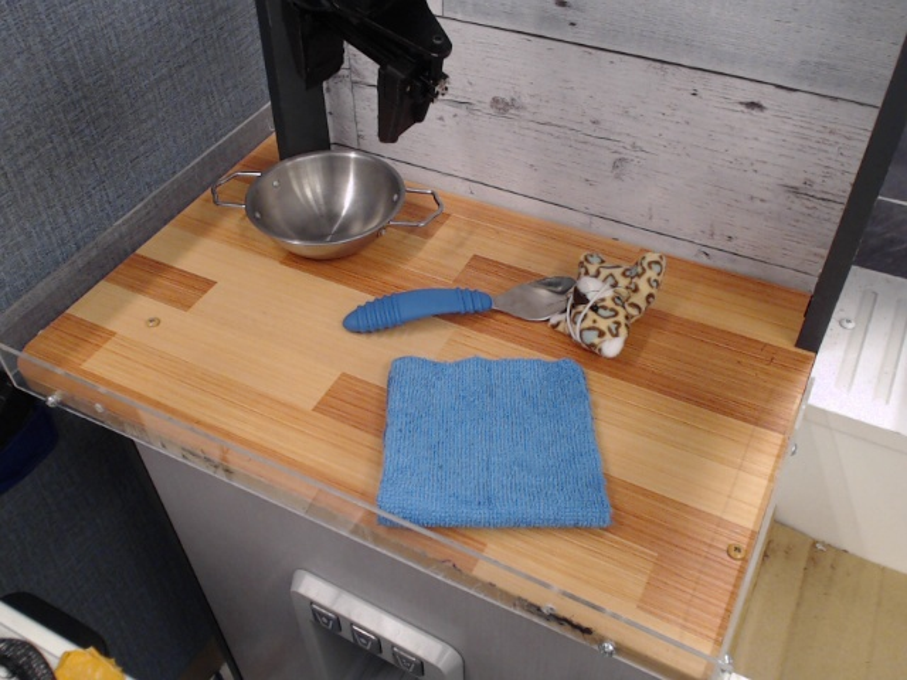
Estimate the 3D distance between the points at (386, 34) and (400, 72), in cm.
1.7
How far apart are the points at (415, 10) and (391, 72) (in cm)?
2.9
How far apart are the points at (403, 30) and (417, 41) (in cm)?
0.9
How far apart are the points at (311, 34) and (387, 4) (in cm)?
5.4
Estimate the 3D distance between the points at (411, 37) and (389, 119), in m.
0.05
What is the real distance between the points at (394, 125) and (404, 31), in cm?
4.8
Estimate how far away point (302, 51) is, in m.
0.42
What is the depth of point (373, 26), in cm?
37.7
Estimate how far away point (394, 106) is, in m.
0.40
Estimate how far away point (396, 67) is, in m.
0.39
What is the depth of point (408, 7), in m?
0.39
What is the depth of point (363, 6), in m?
0.37
